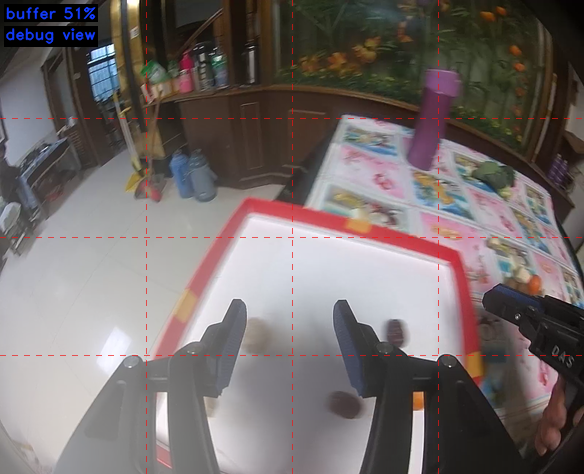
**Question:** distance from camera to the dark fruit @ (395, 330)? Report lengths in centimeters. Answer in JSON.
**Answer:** {"value_cm": 16.4}

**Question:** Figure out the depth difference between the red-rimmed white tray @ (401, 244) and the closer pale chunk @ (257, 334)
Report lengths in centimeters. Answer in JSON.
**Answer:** {"value_cm": 5.9}

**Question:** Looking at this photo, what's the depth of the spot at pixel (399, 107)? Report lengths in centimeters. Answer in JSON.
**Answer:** {"value_cm": 96.2}

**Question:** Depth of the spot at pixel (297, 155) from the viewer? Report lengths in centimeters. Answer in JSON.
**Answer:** {"value_cm": 144.8}

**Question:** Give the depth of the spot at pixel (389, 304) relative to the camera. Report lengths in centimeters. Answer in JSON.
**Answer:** {"value_cm": 19.5}

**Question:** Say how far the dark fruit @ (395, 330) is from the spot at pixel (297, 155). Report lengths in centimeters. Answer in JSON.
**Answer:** {"value_cm": 145.9}

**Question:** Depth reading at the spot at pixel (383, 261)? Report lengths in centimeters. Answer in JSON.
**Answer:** {"value_cm": 22.8}

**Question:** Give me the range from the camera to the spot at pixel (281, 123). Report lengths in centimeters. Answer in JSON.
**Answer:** {"value_cm": 129.2}

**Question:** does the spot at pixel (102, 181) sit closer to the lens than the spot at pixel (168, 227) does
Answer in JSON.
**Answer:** {"value": false}

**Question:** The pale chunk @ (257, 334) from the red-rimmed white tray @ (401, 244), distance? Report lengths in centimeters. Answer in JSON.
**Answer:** {"value_cm": 18.0}

